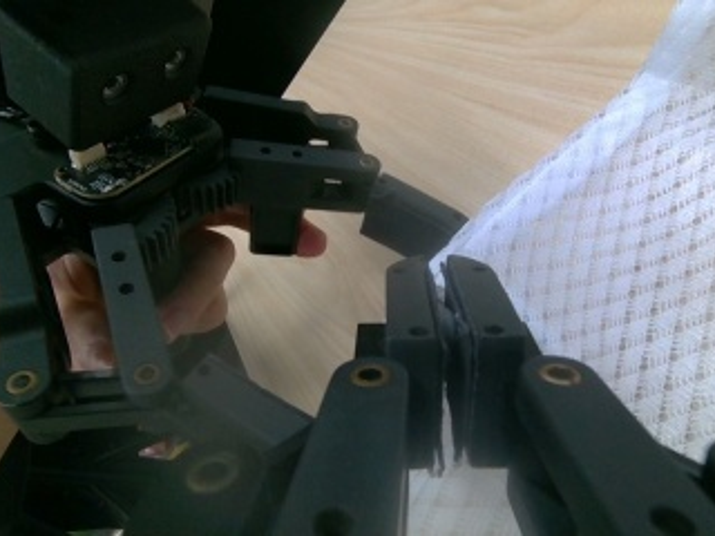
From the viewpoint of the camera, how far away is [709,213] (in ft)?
0.43

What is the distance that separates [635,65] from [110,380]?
0.651 ft

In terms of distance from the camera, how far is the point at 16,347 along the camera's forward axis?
0.11 metres

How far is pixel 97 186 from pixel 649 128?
16.4cm

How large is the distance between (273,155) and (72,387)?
0.09 m

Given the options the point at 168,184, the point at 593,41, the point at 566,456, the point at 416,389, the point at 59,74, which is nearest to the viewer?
the point at 566,456

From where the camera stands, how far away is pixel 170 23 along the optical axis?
0.12 meters

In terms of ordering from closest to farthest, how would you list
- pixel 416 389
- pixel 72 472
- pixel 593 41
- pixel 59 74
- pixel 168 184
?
pixel 416 389
pixel 59 74
pixel 168 184
pixel 593 41
pixel 72 472

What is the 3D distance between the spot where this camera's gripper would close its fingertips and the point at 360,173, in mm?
69

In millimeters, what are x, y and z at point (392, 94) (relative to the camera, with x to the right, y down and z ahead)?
(21, -102, 284)

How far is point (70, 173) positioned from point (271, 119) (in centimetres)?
7.6

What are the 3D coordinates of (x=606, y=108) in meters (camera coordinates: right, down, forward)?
(0.089, -0.057, 0.166)

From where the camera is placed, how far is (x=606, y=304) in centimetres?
14.6

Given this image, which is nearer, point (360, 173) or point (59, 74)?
point (59, 74)

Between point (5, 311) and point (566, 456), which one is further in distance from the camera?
point (5, 311)

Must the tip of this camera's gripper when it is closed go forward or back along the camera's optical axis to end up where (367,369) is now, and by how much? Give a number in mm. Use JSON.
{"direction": "back", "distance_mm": 42}

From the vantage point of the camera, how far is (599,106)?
0.584 feet

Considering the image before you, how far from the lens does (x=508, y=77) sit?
0.22 meters

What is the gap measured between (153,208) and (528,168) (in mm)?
139

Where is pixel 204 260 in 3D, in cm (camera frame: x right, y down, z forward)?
(-5.6, -0.3, 18.3)

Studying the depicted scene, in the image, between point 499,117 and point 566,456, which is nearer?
point 566,456

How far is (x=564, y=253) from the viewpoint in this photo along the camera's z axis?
0.526ft

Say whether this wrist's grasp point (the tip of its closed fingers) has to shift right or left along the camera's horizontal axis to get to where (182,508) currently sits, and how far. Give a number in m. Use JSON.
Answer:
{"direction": "left", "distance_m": 0.035}

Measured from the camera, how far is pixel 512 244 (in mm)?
170

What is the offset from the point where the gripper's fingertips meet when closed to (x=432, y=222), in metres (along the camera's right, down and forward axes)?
(0.010, -0.023, 0.062)

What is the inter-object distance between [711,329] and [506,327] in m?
0.09

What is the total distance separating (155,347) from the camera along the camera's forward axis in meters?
0.11
